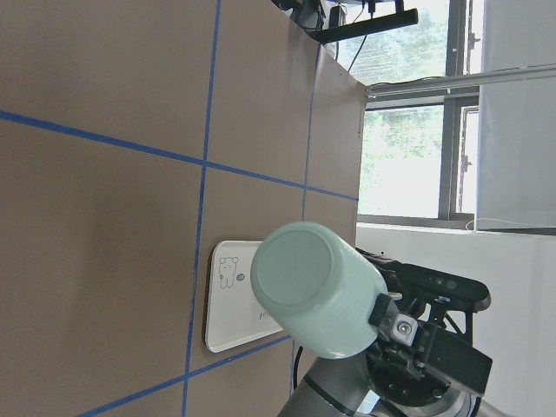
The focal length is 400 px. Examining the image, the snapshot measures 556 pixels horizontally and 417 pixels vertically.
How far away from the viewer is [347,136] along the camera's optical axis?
52.22 inches

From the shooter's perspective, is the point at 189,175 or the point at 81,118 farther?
the point at 189,175

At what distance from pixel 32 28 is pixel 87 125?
0.430 feet

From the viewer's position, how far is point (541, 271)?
2.018 meters

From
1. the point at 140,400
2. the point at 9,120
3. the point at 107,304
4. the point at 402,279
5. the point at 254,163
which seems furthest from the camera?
the point at 254,163

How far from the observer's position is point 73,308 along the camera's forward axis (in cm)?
55.7

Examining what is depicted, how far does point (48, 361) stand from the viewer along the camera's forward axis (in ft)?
1.743

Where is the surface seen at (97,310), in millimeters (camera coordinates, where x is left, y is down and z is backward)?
(263, 147, -588)

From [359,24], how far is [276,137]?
0.493m

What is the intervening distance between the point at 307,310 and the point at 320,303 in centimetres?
1.2

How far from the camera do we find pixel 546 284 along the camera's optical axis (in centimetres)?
200.1

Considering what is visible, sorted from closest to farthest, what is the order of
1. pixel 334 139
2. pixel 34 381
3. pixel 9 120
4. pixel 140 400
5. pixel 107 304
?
pixel 9 120 → pixel 34 381 → pixel 107 304 → pixel 140 400 → pixel 334 139

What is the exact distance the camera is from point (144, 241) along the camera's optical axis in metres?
0.655

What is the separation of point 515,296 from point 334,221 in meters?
1.369

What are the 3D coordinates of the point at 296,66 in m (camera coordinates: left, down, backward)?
(-0.047, -0.366, -1.025)

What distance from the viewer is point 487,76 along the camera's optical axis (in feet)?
4.012

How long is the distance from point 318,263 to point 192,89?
1.652 ft

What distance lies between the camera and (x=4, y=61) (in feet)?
1.537

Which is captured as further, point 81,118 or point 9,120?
point 81,118

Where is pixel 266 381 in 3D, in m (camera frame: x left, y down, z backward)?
(0.029, 0.418, -0.981)

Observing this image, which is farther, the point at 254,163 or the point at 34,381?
the point at 254,163

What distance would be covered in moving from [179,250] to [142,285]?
0.300 ft

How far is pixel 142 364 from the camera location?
2.174 feet
